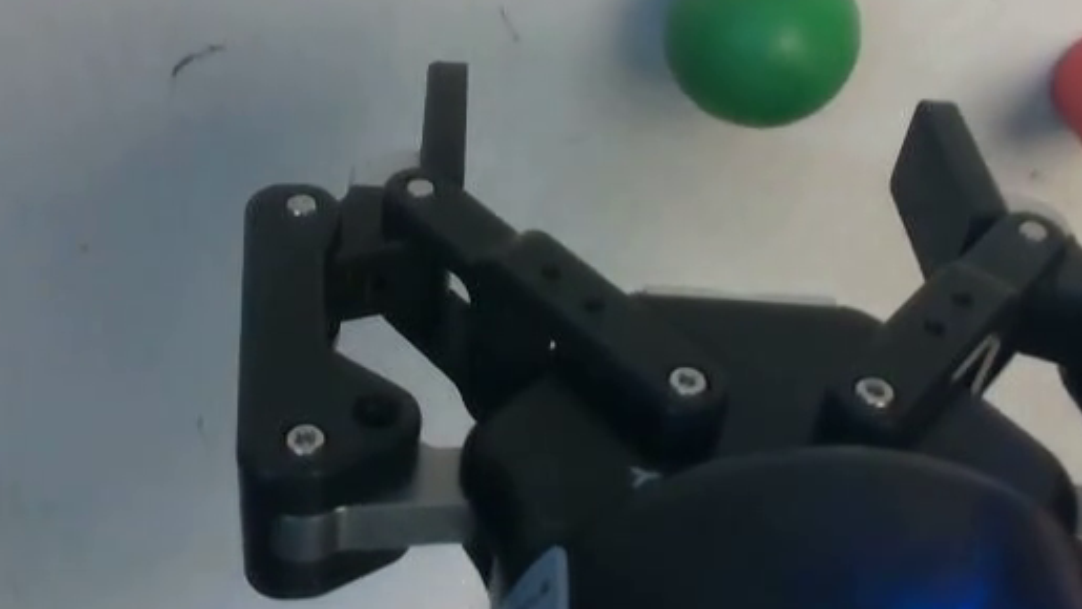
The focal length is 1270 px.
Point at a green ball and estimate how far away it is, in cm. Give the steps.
Pixel: (761, 24)
Opposite edges: (667, 33), (858, 33)
Apparent size = 858 - 667 = 191 px
Physical size: about 4.3 cm
Distance = focal length * physical size / apparent size = 1270 * 4.3 / 191 = 28.6 cm
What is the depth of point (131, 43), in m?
0.317
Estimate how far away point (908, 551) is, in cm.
11.2
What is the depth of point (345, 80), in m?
0.325
